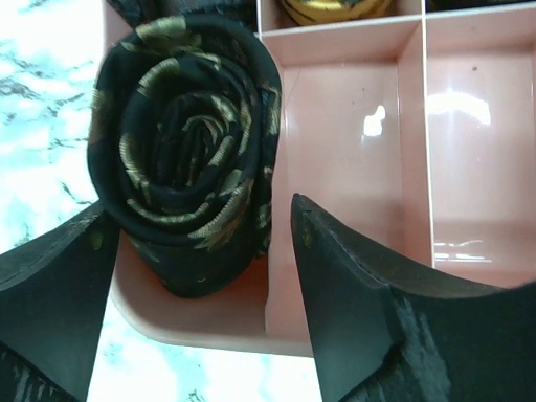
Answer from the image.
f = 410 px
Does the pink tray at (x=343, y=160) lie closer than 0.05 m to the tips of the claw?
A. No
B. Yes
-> A
